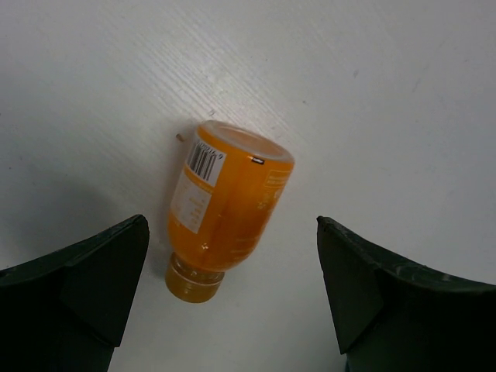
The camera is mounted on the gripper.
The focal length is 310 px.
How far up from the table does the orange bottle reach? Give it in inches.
2.9 inches

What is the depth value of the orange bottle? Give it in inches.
6.3 inches

